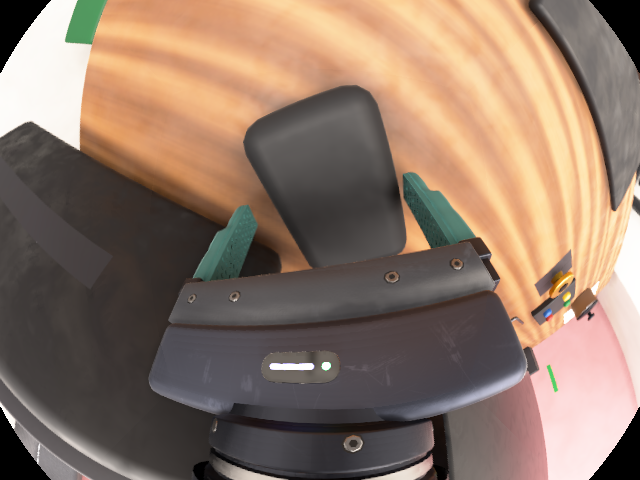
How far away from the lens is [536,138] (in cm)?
11.6

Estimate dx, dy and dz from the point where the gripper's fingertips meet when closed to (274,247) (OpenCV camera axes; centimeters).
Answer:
(-4.8, 3.6, 6.1)

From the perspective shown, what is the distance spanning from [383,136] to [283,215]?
84 millimetres

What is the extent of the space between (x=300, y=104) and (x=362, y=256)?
0.117 m

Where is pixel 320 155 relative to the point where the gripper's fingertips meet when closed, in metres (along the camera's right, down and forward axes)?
(-0.003, -0.020, -0.032)

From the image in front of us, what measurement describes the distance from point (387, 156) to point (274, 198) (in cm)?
7.7

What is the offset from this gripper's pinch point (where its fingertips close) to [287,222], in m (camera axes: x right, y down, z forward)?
(-0.027, 0.016, 0.003)

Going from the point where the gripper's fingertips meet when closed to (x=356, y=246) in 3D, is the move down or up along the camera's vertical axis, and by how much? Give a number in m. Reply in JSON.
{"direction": "down", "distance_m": 0.033}

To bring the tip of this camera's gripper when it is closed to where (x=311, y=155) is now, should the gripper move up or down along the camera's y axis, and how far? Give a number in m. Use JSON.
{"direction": "up", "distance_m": 0.020}

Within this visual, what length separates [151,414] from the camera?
6.0 cm

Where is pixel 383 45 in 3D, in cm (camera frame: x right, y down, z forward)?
(4.1, -12.6, 9.7)

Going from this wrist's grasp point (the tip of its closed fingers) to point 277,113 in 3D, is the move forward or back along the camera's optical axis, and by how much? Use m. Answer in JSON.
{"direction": "back", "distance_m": 0.040}

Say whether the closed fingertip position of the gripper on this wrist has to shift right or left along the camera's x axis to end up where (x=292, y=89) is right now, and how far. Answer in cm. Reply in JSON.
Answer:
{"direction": "left", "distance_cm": 2.2}

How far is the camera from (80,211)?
0.094 meters

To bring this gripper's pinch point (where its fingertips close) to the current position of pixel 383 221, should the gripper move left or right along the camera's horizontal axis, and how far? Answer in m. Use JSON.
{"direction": "right", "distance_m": 0.040}

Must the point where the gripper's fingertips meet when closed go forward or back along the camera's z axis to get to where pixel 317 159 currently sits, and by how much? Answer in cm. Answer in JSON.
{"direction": "back", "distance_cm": 3.1}

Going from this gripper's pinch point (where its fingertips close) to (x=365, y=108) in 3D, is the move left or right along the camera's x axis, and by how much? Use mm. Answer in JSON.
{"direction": "right", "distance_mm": 21}

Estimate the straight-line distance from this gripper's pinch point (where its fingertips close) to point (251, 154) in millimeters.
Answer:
59

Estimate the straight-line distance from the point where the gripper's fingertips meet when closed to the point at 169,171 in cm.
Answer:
14.3

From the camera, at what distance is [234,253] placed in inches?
4.91
